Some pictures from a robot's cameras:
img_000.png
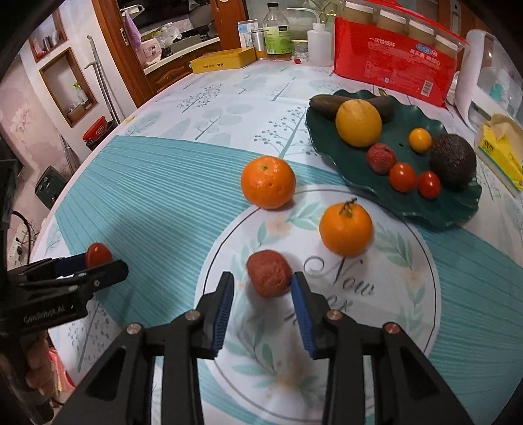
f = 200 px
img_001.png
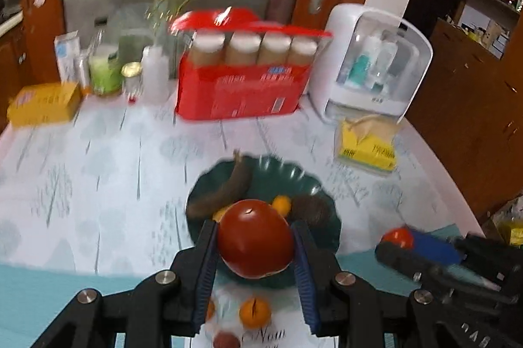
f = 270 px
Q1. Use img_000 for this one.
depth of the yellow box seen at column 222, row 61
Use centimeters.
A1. It's roughly 40.6 cm from the lens.

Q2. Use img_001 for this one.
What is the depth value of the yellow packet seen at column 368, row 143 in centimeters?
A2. Close to 50.3 cm.

